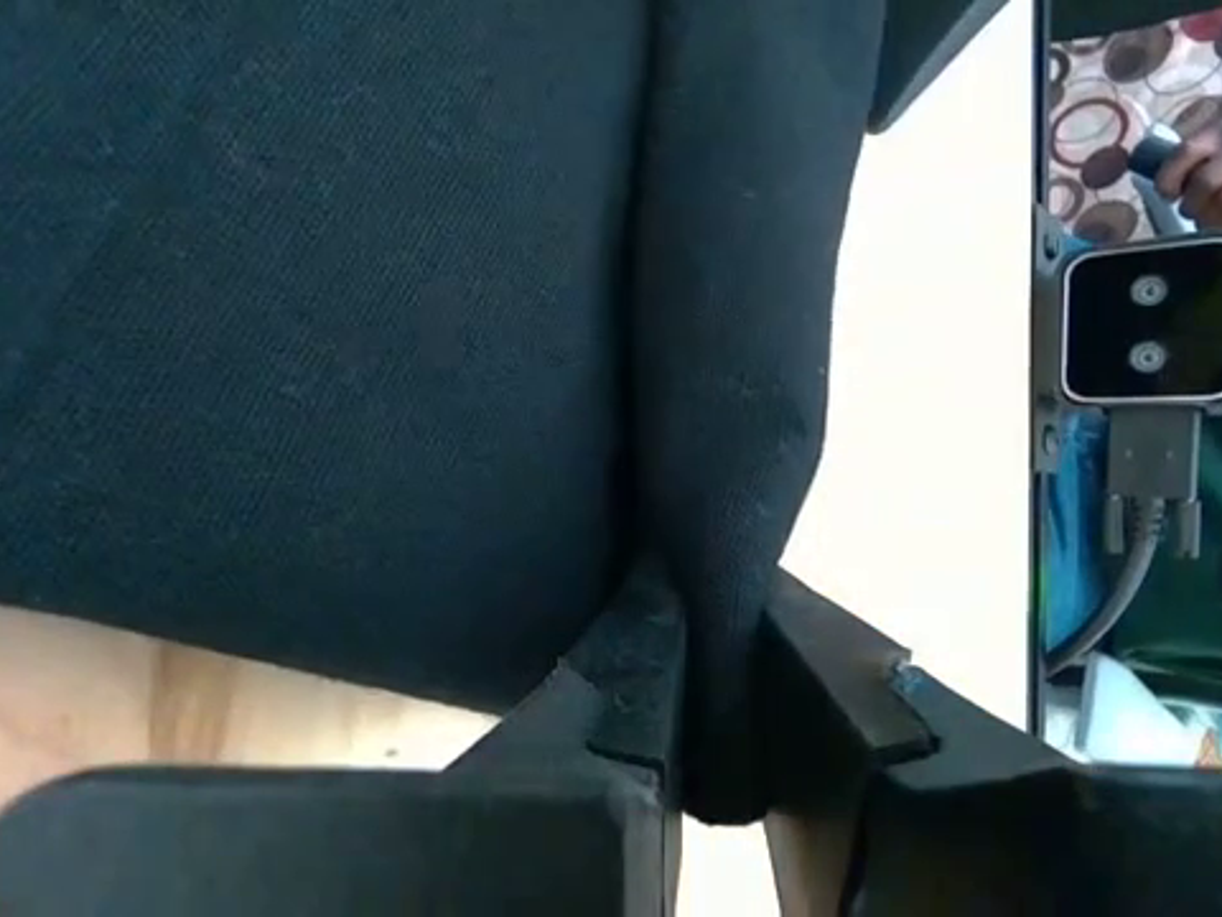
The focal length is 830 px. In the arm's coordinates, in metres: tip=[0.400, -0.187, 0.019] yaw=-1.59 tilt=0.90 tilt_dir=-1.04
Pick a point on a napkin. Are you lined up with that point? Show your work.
Napkin: at (706, 574)
Spot straight below the gripper: (613, 602)
Offset right in the image ≈ -0.012 m (measured parallel to the ground, though from here the point appears right of the landing spot)
Offset up in the image ≈ 0.006 m
Image right, in the arm's axes = (cos(yaw), sin(yaw)) = (cos(-1.59), sin(-1.59)) = (-0.019, -1.000)
Image up, in the arm's axes = (-sin(yaw), cos(yaw)) = (1.000, -0.019)
Move = offset right × image right + offset up × image up = -0.012 × (-0.019, -1.000) + 0.006 × (1.000, -0.019) = (0.006, 0.012) m
Target = tip + move = (0.400, -0.187) + (0.006, 0.012) = (0.406, -0.175) m
Length of the move = √(0.006² + 0.012²) = 0.013 m
Lined up (within 0.02 m)? 0.013 < 0.02, so yes
